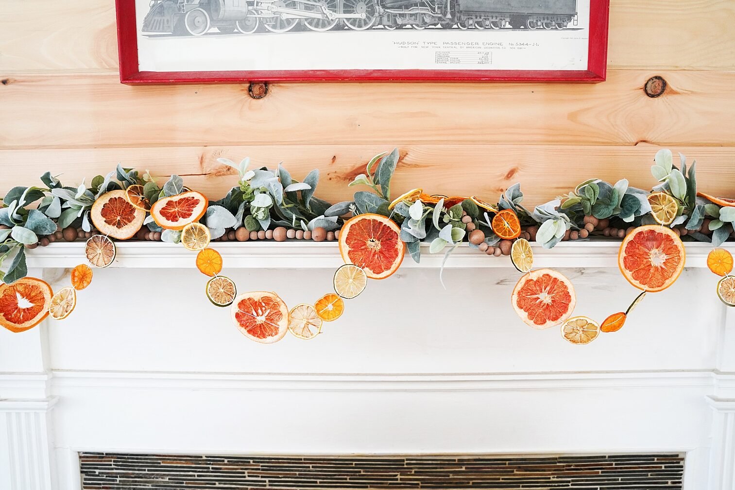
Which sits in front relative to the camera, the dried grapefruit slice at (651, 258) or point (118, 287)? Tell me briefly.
The dried grapefruit slice at (651, 258), I think.
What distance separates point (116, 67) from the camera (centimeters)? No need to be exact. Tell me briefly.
71 cm from the camera.
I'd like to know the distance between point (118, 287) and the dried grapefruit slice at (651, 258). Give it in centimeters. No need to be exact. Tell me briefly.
Best guess: 81 cm.
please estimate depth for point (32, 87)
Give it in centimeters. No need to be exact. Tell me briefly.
Estimated at 72 cm.
